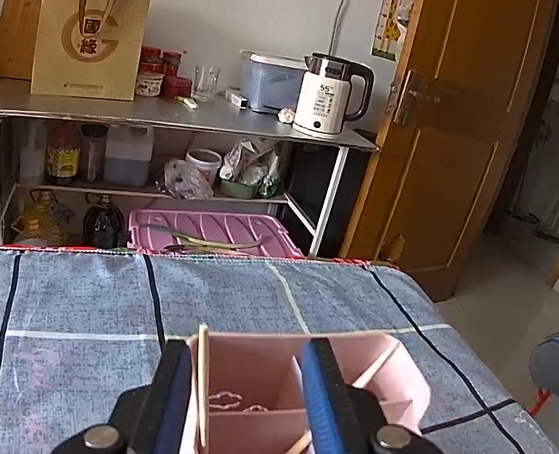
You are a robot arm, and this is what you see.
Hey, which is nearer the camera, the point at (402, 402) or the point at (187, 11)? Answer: The point at (402, 402)
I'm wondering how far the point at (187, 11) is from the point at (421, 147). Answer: 3.0 ft
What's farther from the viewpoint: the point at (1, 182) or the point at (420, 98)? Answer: The point at (420, 98)
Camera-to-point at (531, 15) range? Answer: 4.7 ft
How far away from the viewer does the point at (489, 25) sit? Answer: 4.4 ft
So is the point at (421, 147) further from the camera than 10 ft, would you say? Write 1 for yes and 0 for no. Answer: 0
